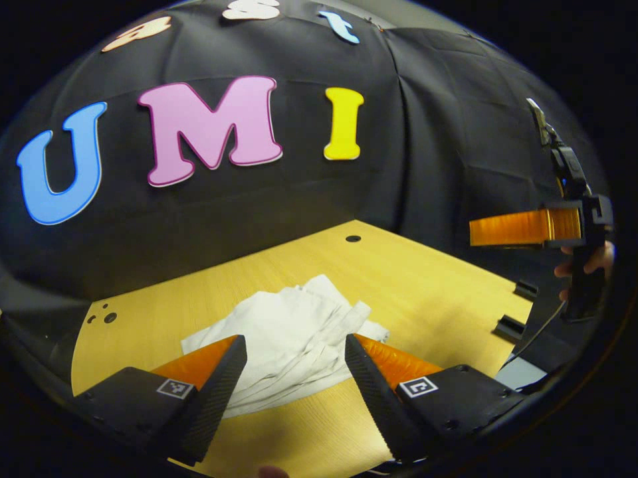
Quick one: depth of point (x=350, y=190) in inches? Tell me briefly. Close to 28.6 inches.
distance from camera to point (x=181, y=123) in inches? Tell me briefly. Roughly 12.9 inches from the viewpoint.
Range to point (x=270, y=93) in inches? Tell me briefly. About 16.5 inches.
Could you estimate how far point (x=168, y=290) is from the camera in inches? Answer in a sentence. The camera is 19.7 inches from point (x=168, y=290).
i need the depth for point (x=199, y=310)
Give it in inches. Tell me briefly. Estimated at 16.7 inches.
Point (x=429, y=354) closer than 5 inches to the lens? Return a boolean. false
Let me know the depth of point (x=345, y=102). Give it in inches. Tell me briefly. Approximately 22.0 inches.
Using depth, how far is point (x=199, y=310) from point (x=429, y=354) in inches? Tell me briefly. Roughly 19.8 inches in a straight line.
